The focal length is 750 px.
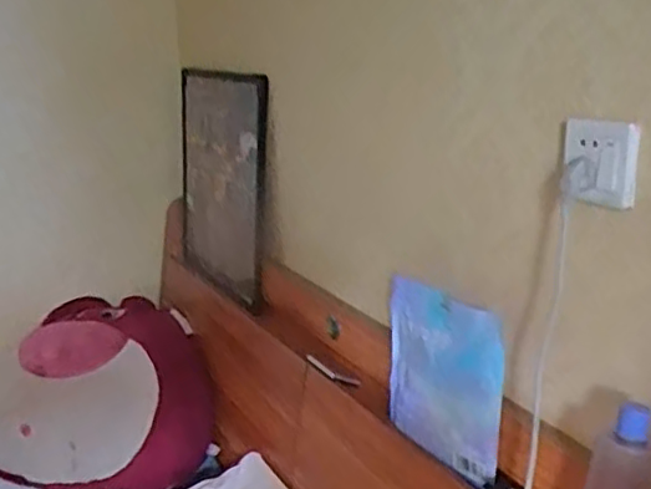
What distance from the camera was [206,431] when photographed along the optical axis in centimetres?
162.7

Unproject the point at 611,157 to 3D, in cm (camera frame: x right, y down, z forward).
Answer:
(28.7, -8.7, 74.0)

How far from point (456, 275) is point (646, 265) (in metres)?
0.28

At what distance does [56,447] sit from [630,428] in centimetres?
134.9

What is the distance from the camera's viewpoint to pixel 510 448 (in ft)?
3.03

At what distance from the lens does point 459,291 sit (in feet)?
3.20

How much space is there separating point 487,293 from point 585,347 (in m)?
0.15

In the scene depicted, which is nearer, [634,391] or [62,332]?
[634,391]

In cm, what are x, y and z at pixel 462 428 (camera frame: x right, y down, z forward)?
(18.5, 24.9, 99.5)

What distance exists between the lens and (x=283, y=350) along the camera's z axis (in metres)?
1.49

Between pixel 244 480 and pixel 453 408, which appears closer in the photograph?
pixel 453 408

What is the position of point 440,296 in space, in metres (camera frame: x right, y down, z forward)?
(0.154, 0.070, 0.997)

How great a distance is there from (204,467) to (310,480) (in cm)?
39.2

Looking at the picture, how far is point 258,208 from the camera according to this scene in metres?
1.84

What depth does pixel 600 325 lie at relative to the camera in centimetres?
80.8

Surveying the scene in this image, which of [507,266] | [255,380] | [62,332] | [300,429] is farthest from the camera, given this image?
[62,332]

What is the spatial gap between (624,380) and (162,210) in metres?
1.47

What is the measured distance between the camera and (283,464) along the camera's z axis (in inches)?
54.24

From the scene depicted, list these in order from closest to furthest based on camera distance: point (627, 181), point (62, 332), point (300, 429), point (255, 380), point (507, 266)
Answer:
point (627, 181) < point (507, 266) < point (300, 429) < point (255, 380) < point (62, 332)

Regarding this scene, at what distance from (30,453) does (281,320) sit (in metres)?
0.65

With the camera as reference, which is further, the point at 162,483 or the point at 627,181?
the point at 162,483

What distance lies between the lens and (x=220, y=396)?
5.367ft

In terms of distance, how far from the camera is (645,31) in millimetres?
679
